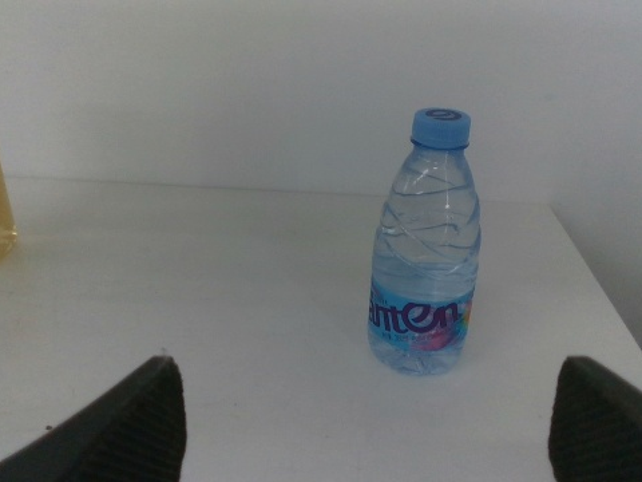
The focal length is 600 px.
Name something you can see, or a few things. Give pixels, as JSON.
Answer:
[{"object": "water bottle", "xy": [424, 255]}]

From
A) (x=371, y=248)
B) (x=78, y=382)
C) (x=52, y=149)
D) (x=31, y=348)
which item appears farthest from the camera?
(x=52, y=149)

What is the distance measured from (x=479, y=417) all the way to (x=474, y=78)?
343 millimetres

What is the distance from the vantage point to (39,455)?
8.1cm

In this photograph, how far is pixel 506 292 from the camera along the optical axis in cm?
49.5

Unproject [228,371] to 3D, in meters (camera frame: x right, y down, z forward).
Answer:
(-0.061, 0.085, 0.398)

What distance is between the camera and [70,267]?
500mm

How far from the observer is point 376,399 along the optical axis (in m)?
0.380

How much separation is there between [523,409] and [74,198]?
1.535ft

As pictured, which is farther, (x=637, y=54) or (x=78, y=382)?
(x=637, y=54)

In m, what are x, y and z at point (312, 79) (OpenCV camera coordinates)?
(-0.008, -0.157, 0.591)

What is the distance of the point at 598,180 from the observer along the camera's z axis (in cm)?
62.7

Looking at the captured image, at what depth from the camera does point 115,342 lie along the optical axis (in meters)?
0.418

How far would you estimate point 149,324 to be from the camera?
43.8 centimetres

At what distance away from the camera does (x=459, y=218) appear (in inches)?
13.71

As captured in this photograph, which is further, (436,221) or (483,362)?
(483,362)

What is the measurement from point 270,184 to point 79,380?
32.1cm

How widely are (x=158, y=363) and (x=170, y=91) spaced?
1.756 ft
